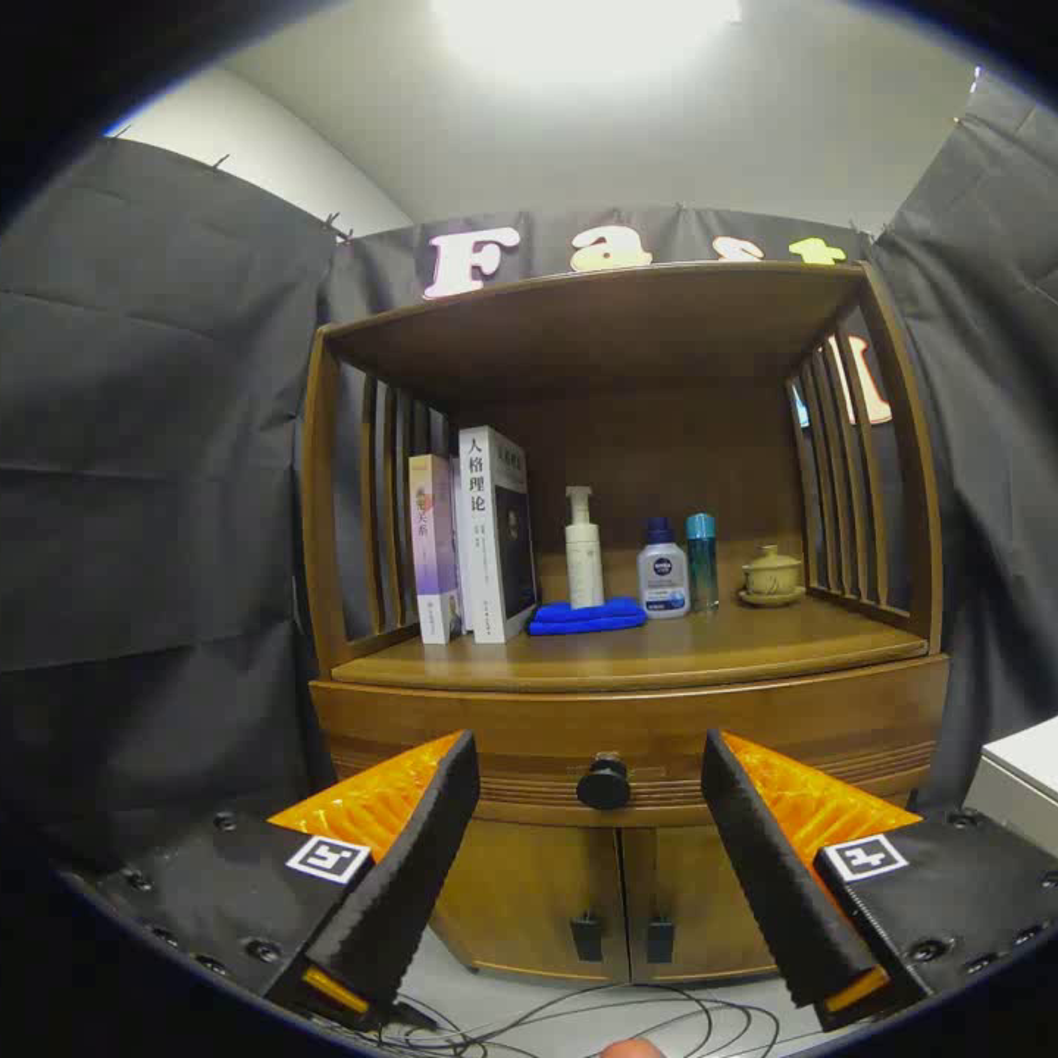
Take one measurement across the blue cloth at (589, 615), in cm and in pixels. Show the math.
Physical size ≈ 12.8 cm
Endpoints: (530, 621), (643, 611)
Size in the image = √((643 - 530)² + (621 - 611)²) = 113 px
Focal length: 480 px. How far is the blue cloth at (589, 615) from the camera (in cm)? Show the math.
Depth = focal length × physical size / size in the image = 480 × 12.8 / 113 = 54.4 cm
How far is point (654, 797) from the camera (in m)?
0.33
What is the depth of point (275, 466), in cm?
85.1
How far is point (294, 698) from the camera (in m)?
0.79
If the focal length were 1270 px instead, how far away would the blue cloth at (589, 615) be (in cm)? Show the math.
Depth = focal length × physical size / size in the image = 1270 × 12.8 / 113 = 143.9 cm
